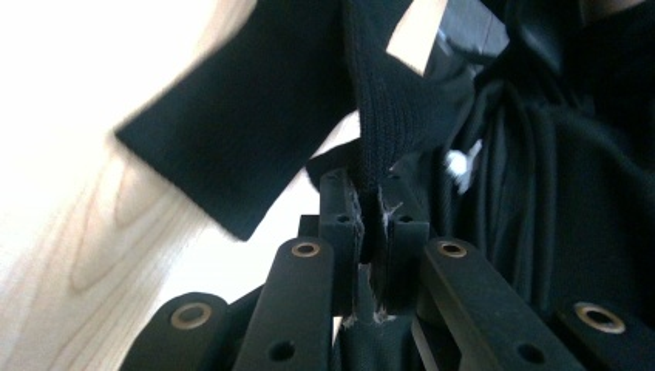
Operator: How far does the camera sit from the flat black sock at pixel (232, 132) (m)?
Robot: 0.168 m.
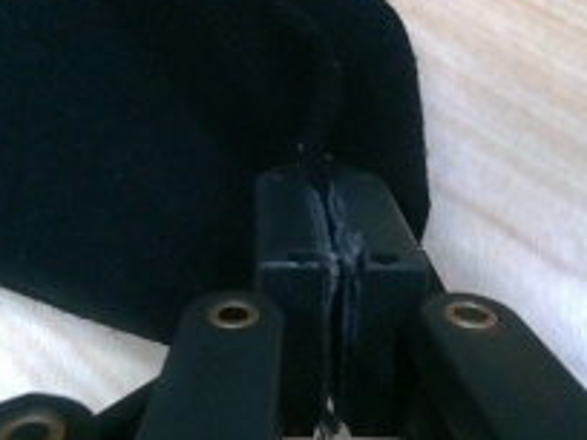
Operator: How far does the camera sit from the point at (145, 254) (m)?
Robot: 0.095 m.
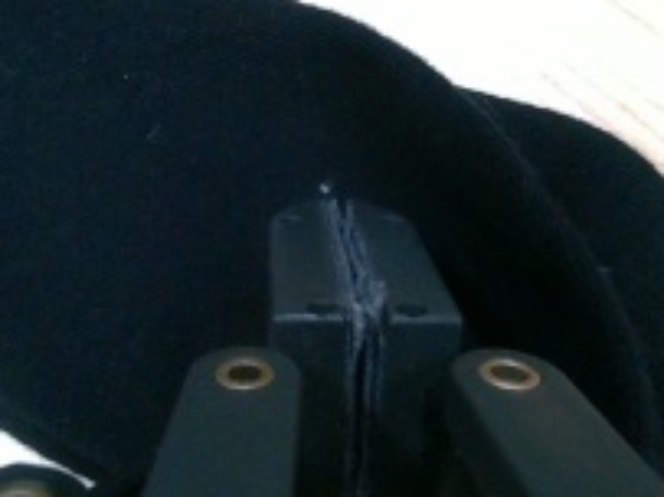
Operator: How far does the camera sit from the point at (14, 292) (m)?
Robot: 0.099 m.
